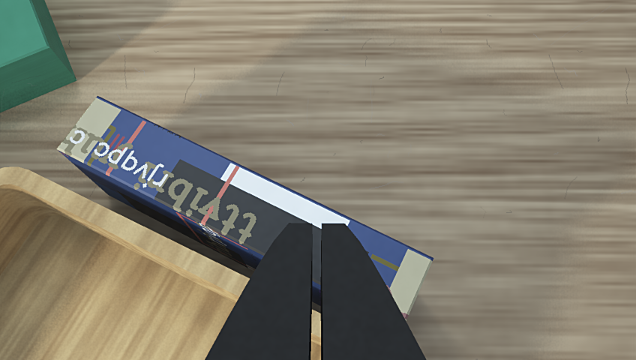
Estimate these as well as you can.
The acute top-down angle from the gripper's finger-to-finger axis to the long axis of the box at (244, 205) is 27°.
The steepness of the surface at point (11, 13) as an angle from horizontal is 0°.
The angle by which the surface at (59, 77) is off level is 90°.
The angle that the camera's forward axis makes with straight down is 22°.
